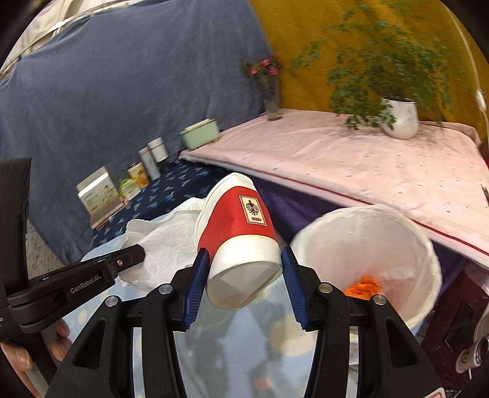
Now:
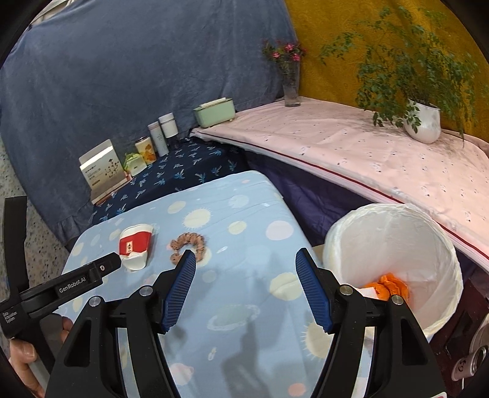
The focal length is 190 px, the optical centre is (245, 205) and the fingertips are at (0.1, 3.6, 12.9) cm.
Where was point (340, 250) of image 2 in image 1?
[306, 257]
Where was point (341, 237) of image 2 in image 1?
[307, 244]
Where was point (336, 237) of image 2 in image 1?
[300, 244]
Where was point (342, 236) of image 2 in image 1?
[309, 243]
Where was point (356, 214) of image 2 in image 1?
[322, 221]
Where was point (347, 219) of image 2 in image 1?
[313, 227]
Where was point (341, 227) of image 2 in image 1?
[306, 235]
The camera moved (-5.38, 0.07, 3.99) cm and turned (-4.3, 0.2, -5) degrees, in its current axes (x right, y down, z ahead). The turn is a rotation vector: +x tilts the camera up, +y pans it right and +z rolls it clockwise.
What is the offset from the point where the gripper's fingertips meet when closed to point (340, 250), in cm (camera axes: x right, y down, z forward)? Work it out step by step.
In image 1: (306, 257)
Lens distortion: too large to triangulate
Depth ≈ 24.6 cm
Right of the camera ≈ 13.8 cm
Down from the camera ≈ 6.5 cm
Offset = (right, down, depth) - fingertips = (13.8, 6.5, 24.6) - (0.1, 3.6, 12.9) = (13.7, 2.9, 11.7) cm
Would the fingertips close on that exact spot? no
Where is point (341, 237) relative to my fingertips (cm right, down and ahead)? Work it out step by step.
In image 1: (307, 244)
Lens distortion: too large to triangulate
Depth ≈ 26.3 cm
Right of the camera ≈ 14.8 cm
Down from the camera ≈ 4.8 cm
Offset = (right, down, depth) - fingertips = (14.8, 4.8, 26.3) - (0.1, 3.6, 12.9) = (14.7, 1.2, 13.4) cm
Would the fingertips close on that exact spot? no
